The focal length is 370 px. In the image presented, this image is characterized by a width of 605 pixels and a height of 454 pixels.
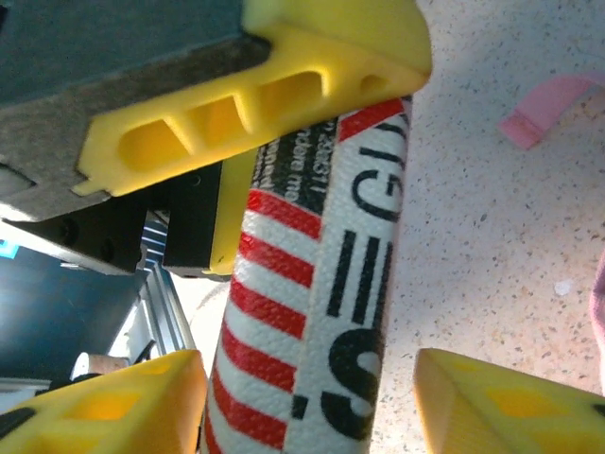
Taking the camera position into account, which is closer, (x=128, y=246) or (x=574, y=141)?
(x=128, y=246)

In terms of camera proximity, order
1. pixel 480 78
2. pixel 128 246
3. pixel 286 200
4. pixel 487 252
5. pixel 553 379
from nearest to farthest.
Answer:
pixel 286 200
pixel 128 246
pixel 553 379
pixel 487 252
pixel 480 78

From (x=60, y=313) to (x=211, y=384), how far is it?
2.270ft

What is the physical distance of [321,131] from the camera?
63 mm

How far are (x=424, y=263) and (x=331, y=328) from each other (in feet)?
0.737

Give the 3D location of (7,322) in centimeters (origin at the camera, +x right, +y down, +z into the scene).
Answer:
(-46.9, 14.4, 57.8)

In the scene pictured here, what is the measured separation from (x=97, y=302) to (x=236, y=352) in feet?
2.253

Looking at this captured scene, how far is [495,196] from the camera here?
242 millimetres

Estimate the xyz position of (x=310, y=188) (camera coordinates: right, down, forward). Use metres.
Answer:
(0.001, -0.007, 0.061)

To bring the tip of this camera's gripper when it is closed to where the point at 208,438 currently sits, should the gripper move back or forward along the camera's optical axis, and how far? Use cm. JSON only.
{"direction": "back", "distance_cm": 3.5}

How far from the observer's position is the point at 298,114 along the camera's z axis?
0.198ft

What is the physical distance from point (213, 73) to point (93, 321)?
28.74 inches

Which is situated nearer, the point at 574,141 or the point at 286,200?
the point at 286,200

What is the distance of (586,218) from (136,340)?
61.6 cm

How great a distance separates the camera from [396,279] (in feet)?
0.912

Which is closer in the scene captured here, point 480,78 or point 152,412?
point 152,412

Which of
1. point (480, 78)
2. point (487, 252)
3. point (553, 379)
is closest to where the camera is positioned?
point (553, 379)

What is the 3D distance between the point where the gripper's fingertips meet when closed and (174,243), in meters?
0.065

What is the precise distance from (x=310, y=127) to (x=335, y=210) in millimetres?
16

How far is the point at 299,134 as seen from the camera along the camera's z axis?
6.4 centimetres

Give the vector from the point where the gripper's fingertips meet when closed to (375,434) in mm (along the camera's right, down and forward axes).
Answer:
(47, 103, 155)

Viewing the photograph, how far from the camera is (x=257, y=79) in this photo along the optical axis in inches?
1.94

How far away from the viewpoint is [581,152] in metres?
0.213

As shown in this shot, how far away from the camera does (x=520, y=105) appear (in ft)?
0.809

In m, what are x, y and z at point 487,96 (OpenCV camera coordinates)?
(0.136, -0.099, 0.272)

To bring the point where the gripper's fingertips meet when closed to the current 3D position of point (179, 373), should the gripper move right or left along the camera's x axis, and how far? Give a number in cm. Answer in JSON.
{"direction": "left", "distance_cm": 2.8}

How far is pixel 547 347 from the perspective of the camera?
19.5cm
